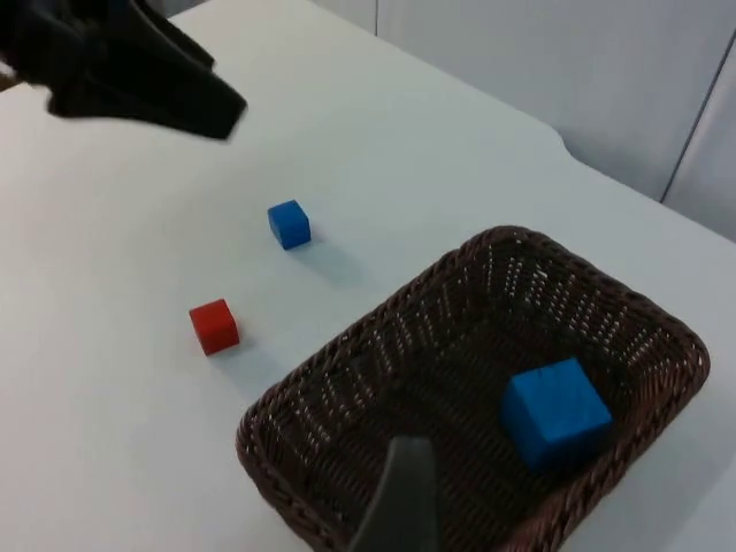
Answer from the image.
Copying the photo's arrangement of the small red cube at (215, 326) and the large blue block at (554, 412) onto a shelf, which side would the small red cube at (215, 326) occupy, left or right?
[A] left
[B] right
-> A
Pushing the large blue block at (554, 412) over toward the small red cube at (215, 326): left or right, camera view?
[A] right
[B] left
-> B
